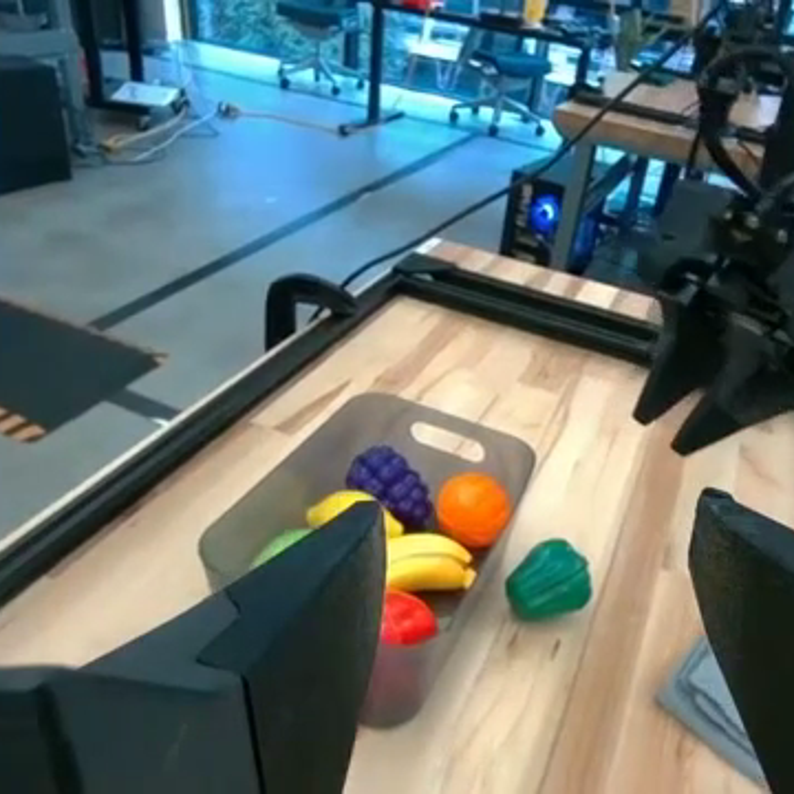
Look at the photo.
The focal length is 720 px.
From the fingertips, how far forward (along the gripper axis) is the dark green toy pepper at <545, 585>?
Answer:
28.5 centimeters.
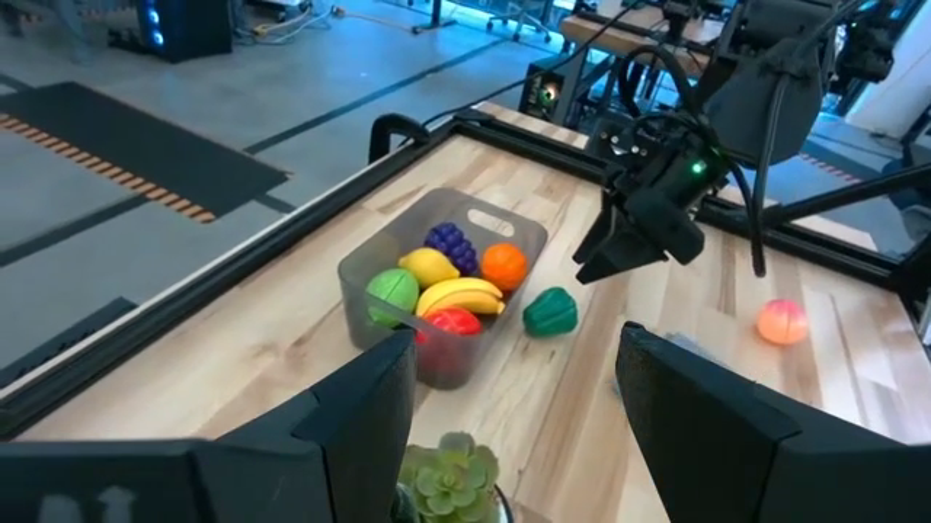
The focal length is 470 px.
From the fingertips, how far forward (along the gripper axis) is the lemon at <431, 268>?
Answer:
35.7 centimeters.
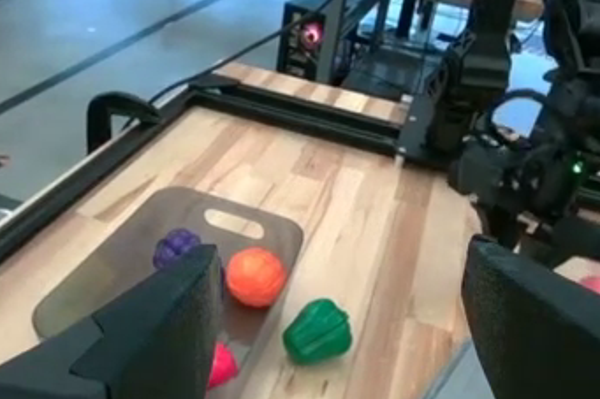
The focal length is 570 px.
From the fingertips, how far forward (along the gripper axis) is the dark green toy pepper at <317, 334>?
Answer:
28.0 centimeters.
